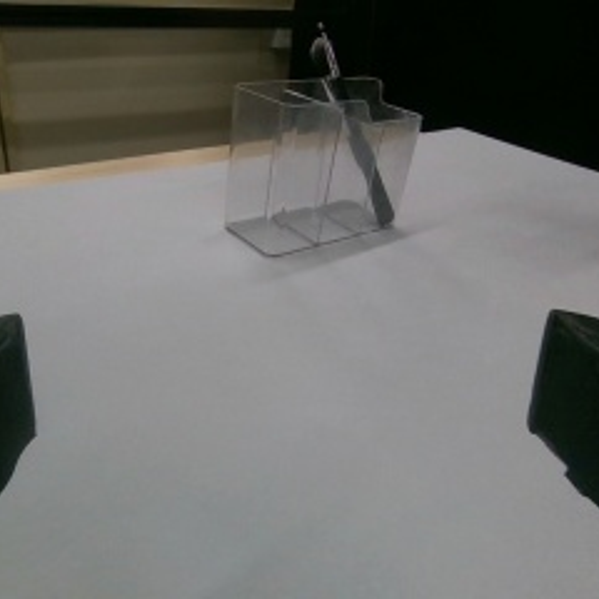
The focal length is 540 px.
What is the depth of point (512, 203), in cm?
48.9
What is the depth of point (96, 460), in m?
0.21
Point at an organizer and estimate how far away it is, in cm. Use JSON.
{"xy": [320, 150], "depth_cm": 33.8}
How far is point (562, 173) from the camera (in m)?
0.57
